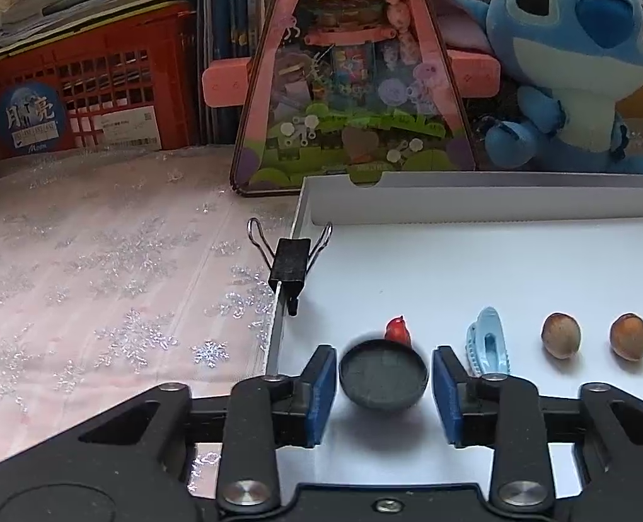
(1) I'm wondering how far the spot at pixel column 335, row 261 is from the spot at pixel column 548, row 369.
(A) 8.1 centimeters (B) 12.9 centimeters
Solution: B
(2) Given 50 centimeters, is the spot at pixel column 602, row 194 nearer the camera than that?
(A) No (B) Yes
Solution: B
(3) Which has the larger distance to the camera, the spot at pixel column 483, row 478 or the spot at pixel column 335, row 261?
(A) the spot at pixel column 335, row 261 (B) the spot at pixel column 483, row 478
Solution: A
